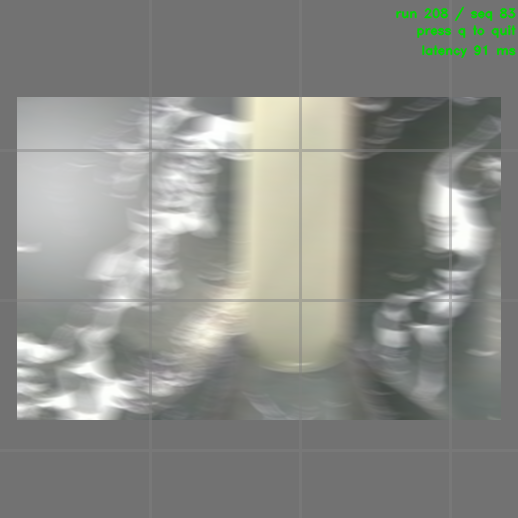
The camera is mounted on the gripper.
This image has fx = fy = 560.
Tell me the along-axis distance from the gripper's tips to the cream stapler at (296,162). around 32 mm
